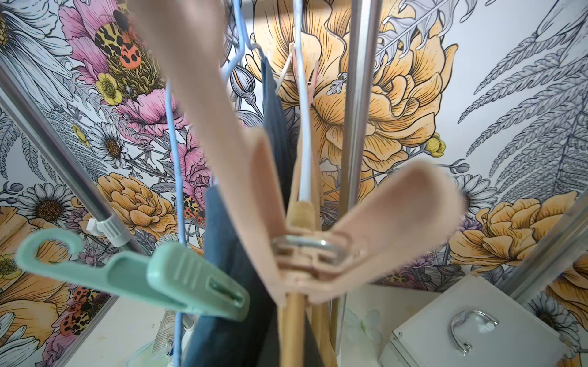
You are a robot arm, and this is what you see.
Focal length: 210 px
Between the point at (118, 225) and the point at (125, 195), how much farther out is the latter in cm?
30.3
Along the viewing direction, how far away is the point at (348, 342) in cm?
51.9
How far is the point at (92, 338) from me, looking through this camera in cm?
58.3
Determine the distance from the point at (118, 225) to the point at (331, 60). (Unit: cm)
43.0
